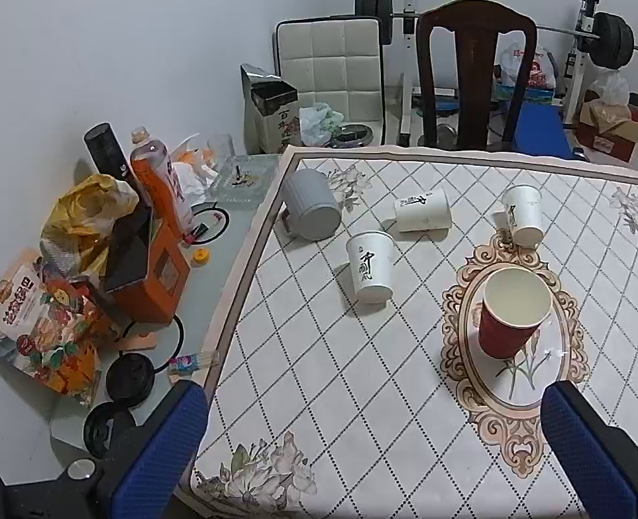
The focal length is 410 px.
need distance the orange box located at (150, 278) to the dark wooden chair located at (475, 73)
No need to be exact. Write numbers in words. One hundred nineteen centimetres.
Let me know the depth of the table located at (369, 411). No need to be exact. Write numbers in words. Forty-eight centimetres.
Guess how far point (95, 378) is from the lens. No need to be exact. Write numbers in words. Fifty-four centimetres.
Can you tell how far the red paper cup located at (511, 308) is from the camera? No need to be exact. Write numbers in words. Forty-three centimetres.
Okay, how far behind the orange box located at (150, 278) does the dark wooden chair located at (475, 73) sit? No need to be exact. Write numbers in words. Sixty-four centimetres.
